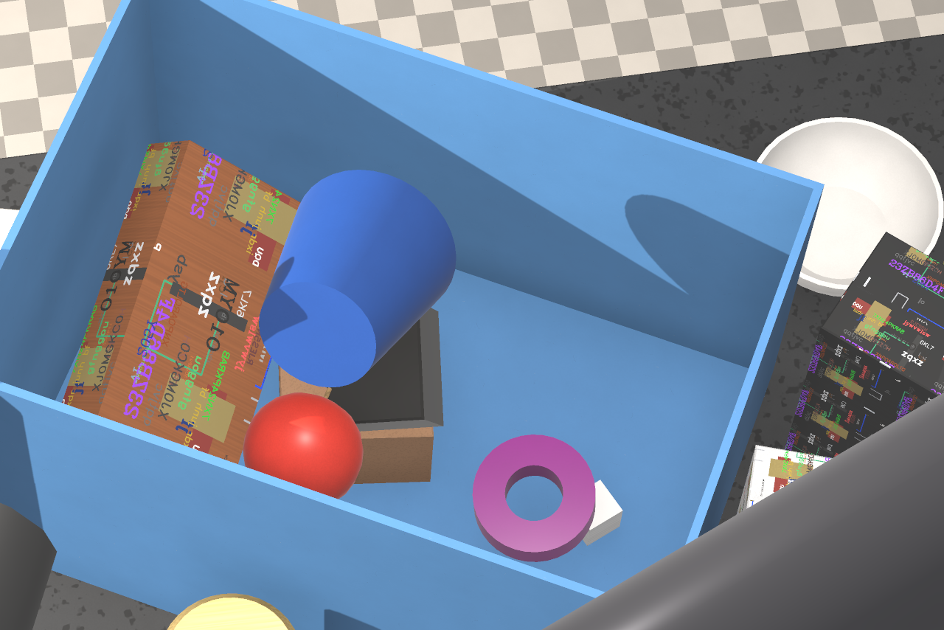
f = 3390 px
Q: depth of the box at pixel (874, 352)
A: About 174 cm.
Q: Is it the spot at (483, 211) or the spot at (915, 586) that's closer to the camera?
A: The spot at (915, 586).
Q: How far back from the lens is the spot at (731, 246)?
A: About 183 cm.
